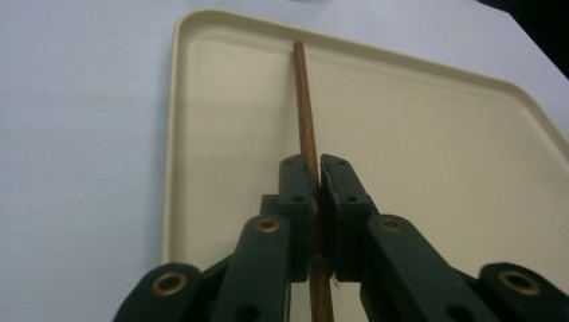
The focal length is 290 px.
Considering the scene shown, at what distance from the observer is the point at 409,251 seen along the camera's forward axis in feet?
0.21

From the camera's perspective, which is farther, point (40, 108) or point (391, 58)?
point (391, 58)

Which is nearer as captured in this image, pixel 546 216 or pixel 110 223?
pixel 110 223

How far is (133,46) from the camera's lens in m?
0.17

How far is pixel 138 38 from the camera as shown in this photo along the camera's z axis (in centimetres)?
18.1

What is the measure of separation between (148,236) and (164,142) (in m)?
0.05

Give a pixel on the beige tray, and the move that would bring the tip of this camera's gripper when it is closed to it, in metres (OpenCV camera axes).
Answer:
(430,134), offset (0.108, -0.029, 0.121)

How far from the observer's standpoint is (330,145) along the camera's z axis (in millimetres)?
188

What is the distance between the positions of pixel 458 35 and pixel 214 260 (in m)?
0.42

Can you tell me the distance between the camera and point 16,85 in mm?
139

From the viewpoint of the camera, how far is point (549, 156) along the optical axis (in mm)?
292

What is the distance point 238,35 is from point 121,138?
114 millimetres

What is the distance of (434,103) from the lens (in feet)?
0.86

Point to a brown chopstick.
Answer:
(305, 106)

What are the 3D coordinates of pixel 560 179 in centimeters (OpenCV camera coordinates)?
(26.1, 1.7, 27.4)

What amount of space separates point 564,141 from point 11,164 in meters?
0.44

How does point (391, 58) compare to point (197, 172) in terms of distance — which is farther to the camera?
point (391, 58)

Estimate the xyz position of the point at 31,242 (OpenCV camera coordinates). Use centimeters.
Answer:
(-9.5, 3.0, 10.8)

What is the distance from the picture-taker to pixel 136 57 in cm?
17.1
